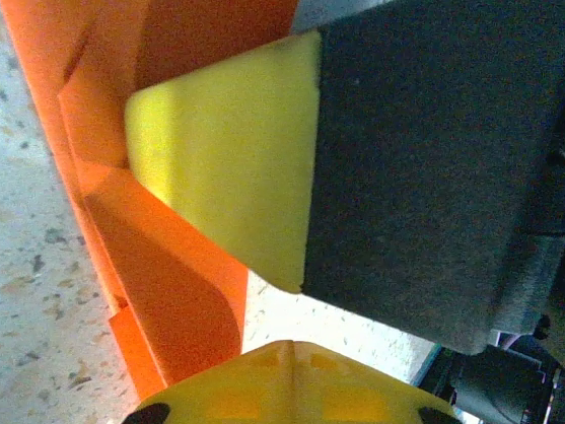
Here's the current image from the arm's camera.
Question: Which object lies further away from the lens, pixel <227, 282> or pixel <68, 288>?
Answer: Pixel <227, 282> lies farther out.

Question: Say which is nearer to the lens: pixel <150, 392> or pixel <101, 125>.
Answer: Going with pixel <101, 125>.

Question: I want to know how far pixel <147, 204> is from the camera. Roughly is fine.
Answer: 3 inches or so.

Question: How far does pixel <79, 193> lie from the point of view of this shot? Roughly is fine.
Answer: I'd estimate 3 inches.

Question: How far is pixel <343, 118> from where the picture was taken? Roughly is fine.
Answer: Maybe 2 inches.

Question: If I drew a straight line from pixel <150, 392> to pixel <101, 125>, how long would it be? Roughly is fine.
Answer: Just about 2 inches.

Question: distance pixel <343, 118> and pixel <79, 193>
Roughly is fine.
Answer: 2 inches

